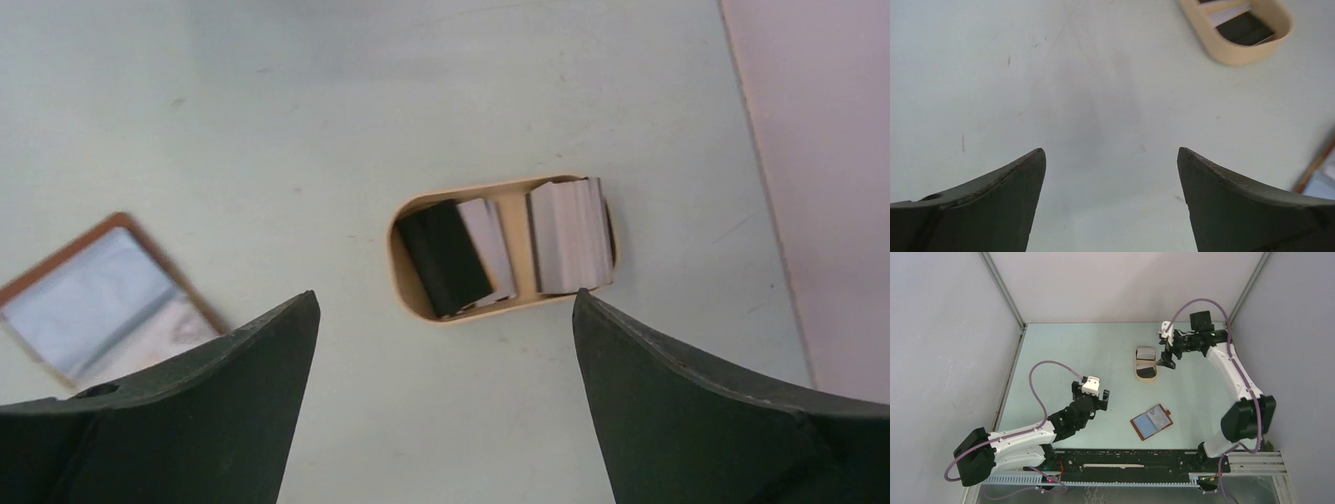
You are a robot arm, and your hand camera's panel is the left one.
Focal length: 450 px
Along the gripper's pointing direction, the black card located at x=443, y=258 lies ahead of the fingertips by 14.6cm.
